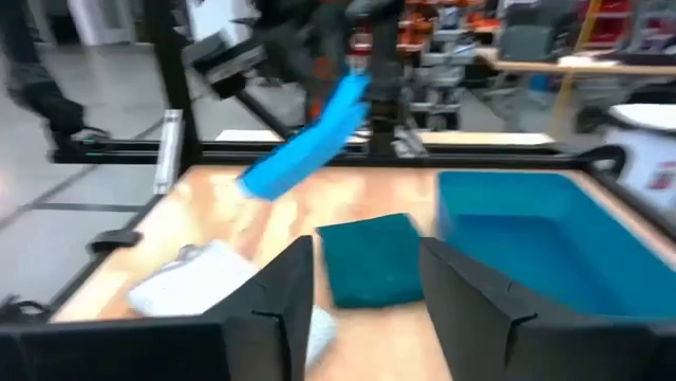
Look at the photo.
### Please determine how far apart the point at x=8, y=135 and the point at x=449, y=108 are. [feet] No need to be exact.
12 ft.

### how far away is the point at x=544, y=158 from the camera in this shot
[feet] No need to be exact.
2 ft.

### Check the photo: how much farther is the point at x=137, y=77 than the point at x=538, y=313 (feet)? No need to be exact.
13 ft.

